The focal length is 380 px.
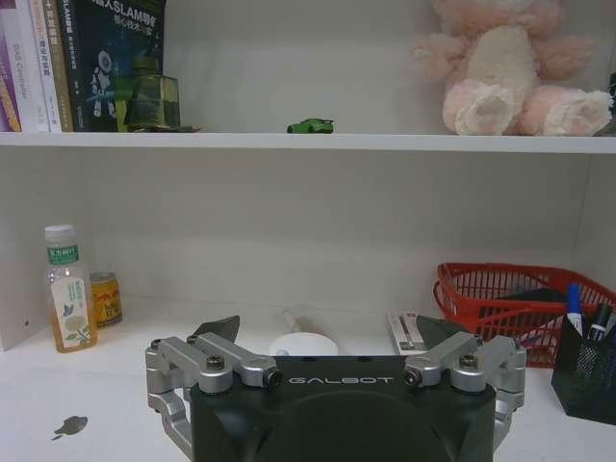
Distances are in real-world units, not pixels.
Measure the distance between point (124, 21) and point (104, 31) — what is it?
0.172 ft

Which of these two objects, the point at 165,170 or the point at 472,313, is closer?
the point at 472,313

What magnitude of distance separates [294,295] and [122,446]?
0.42m

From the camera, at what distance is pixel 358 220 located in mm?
723

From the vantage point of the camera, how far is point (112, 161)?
0.76 metres

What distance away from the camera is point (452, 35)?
0.57 metres

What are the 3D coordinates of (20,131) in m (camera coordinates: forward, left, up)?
(0.576, 0.442, 0.161)

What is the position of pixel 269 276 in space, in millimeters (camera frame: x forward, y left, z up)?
(775, 79, -83)

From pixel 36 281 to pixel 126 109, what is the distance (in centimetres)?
34.7

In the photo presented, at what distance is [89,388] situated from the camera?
0.51 m

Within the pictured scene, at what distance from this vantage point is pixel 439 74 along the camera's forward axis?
0.56 meters

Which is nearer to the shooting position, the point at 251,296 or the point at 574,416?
the point at 574,416

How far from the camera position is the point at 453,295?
0.58 metres

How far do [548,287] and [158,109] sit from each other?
747 mm

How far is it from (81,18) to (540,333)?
80.7 centimetres

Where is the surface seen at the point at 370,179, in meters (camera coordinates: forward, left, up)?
(0.701, -0.113, 0.105)

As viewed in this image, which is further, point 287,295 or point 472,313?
point 287,295

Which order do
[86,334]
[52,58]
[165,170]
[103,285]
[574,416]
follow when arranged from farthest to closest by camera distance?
[165,170], [103,285], [86,334], [52,58], [574,416]

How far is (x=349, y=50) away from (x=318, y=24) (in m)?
0.07

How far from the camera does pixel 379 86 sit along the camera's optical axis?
0.66m

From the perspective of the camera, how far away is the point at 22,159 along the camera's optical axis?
2.061 feet

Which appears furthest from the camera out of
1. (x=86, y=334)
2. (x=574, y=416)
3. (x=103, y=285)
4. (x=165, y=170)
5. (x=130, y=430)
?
(x=165, y=170)

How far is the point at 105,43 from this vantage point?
1.877ft
